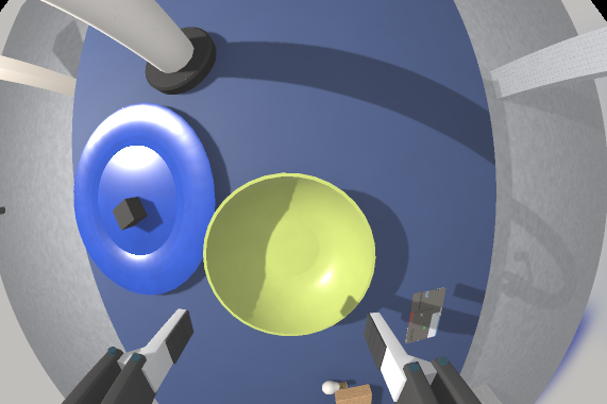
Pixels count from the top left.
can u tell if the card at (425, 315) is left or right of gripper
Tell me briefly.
Confirmed: right.
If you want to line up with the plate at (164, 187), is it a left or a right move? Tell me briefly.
Left.
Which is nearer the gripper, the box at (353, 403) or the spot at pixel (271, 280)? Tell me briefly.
The spot at pixel (271, 280) is nearest.
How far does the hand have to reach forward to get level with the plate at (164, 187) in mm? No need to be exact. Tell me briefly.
138 mm along the approach axis.
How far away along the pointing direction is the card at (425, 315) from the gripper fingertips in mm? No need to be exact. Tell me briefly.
About 135 mm.
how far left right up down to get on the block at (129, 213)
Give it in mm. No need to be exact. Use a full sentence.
The offset is 177 mm to the left and 50 mm up.
